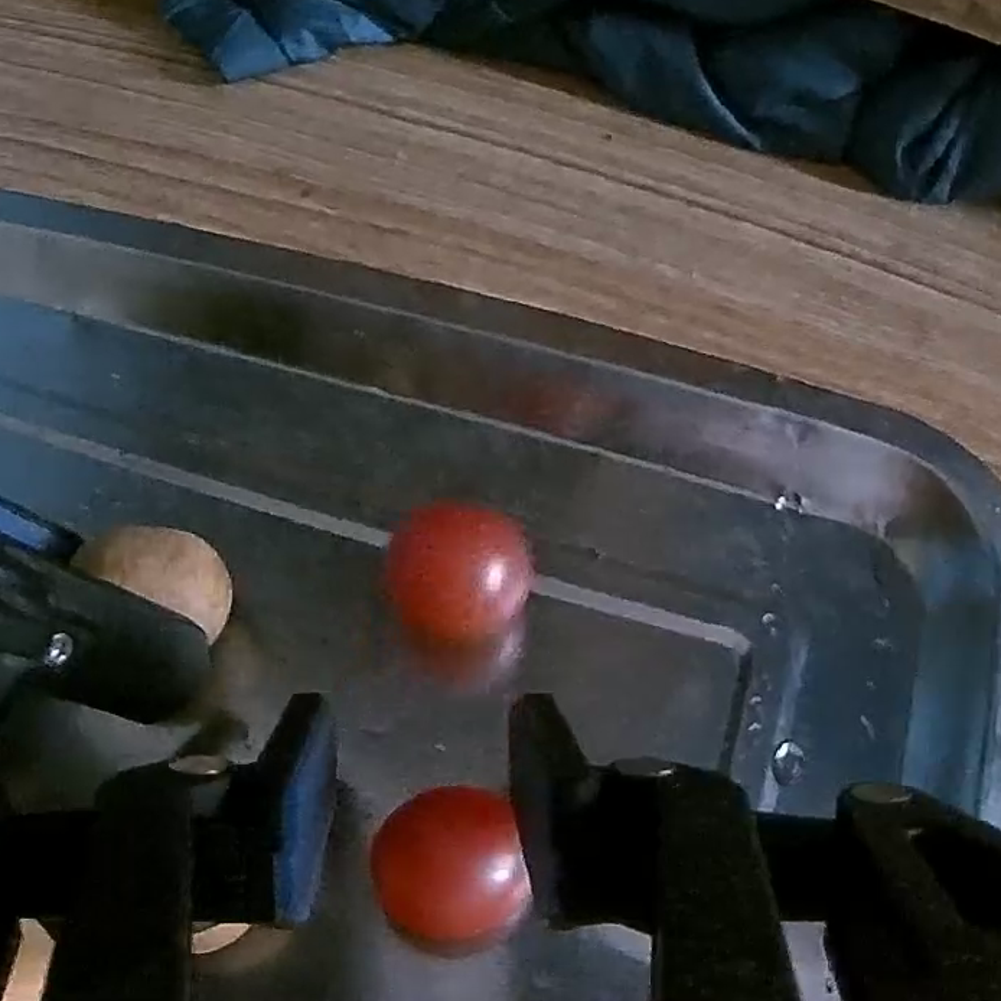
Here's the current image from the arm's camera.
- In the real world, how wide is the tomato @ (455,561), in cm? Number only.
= 2.6
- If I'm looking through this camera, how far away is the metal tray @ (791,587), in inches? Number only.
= 7.8
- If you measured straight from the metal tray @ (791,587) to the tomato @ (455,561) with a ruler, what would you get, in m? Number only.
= 0.067
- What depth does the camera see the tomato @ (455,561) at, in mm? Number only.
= 186
